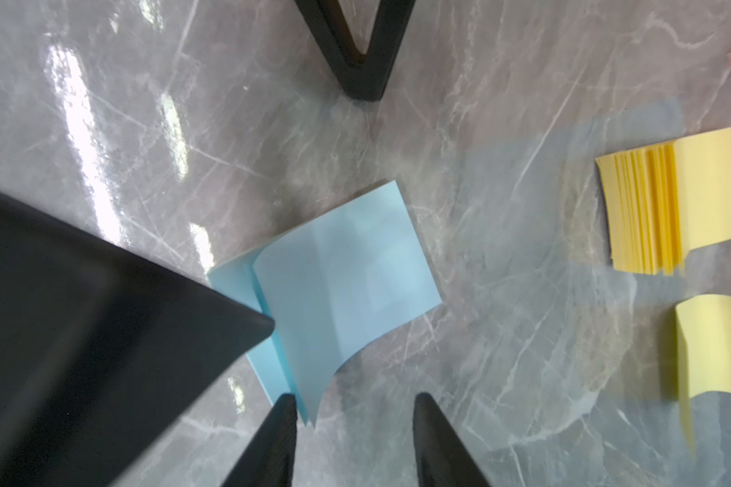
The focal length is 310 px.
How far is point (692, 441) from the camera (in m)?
0.174
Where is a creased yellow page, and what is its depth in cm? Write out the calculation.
Location: (706, 154)
Edge pixels: (704, 133), (714, 243)
Apparent span = sqrt((714 - 704)^2 + (243 - 133)^2) = 110 px
Physical span: about 5.1 cm
Depth = focal length * physical span / apparent span = 310 * 5.1 / 110 = 14.4 cm
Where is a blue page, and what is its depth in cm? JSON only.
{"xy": [345, 279], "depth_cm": 12.4}
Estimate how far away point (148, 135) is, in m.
0.115
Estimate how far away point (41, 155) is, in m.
0.109
